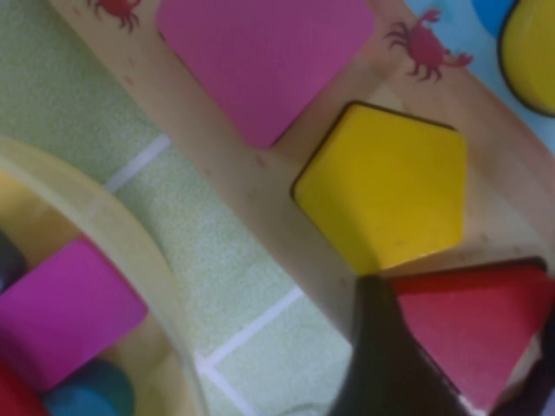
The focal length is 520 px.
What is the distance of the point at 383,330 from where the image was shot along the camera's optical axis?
0.09 m

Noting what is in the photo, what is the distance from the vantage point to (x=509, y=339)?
111 mm

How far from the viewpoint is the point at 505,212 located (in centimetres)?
11.1

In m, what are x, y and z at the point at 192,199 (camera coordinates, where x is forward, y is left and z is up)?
(0.118, 0.018, 0.003)

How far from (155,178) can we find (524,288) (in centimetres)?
8.1

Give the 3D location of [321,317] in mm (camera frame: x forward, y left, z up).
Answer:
(125, -12, -25)

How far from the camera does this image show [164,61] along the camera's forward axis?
0.10 meters

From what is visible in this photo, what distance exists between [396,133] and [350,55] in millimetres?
17

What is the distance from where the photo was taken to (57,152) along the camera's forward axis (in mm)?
115

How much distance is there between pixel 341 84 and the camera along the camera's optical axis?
0.332 feet

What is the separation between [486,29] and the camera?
0.342 feet

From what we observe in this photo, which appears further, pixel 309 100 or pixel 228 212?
pixel 228 212

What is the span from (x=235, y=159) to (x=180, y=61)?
0.02 metres

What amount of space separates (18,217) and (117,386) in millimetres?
45

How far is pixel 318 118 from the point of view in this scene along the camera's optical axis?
4.03 inches

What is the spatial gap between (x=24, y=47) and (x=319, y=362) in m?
0.10

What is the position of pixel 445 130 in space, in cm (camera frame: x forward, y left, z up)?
(10.2, -3.4, 1.6)

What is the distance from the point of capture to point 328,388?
130 mm

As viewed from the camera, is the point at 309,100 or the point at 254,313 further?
the point at 254,313

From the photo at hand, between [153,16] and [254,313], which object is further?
[254,313]
